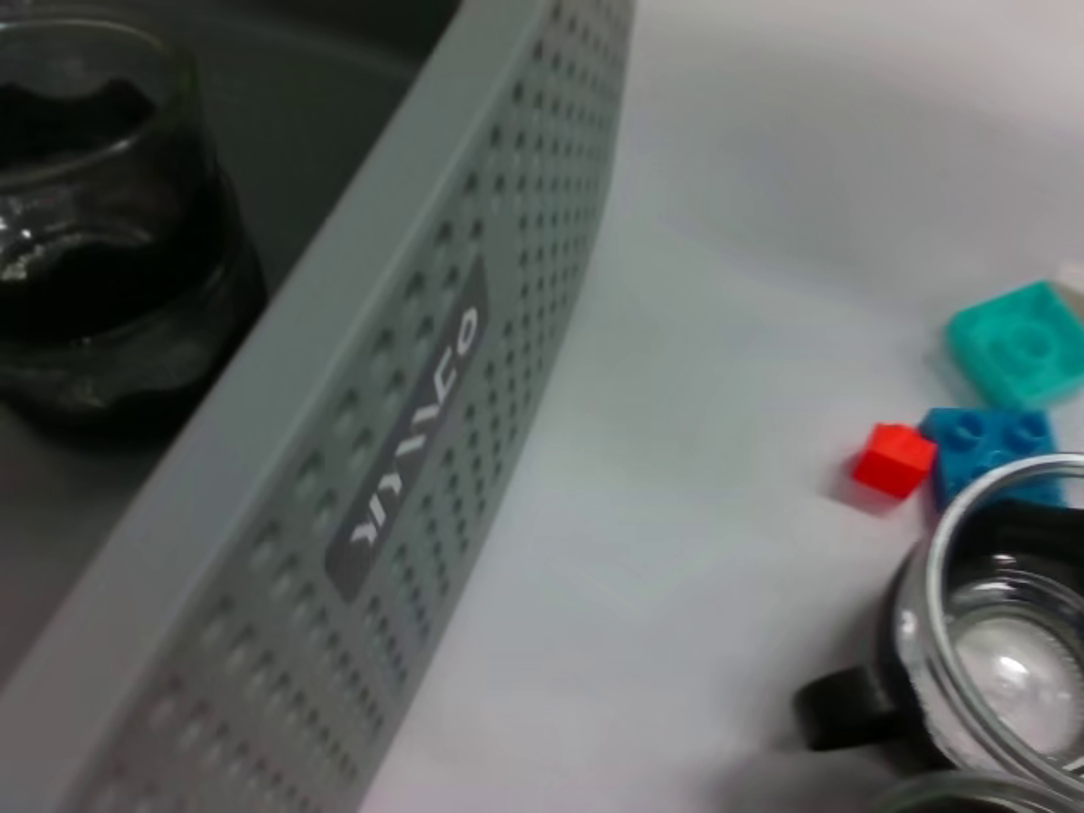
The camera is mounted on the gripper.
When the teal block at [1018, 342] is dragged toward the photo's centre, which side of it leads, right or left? left
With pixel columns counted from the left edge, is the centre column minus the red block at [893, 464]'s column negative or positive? negative
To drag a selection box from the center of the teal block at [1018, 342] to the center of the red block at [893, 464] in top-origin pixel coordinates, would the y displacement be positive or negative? positive
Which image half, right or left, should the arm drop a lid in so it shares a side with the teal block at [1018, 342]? right
